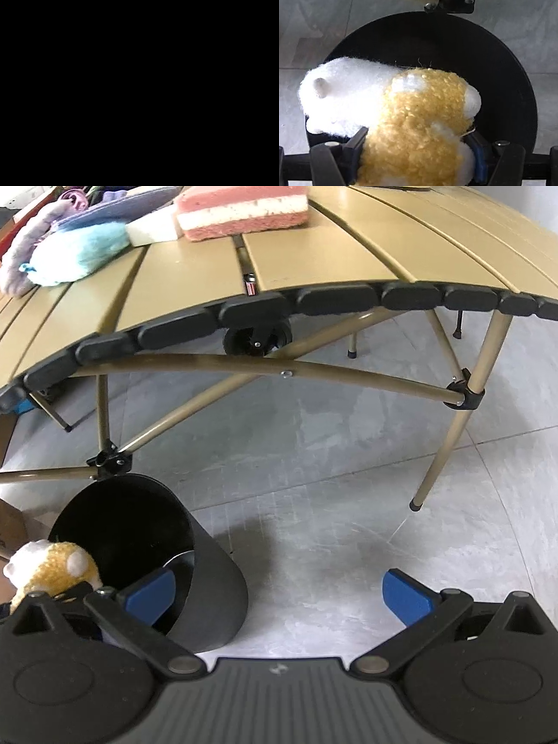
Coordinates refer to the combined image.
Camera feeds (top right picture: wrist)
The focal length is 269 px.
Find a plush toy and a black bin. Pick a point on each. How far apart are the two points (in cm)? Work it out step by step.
Plush toy: at (398, 110), depth ≈ 12.7 cm
Black bin: at (513, 77), depth ≈ 26.9 cm
Gap across the image ≈ 10.9 cm
Depth gap = 26.9 − 12.7 = 14.2 cm
Straight-line distance = √(gap across the image² + depth gap²) = √(10.9² + 14.2²) = 17.9 cm
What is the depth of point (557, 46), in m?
0.597
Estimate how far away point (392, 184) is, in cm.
10.0
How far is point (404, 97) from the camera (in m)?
0.134
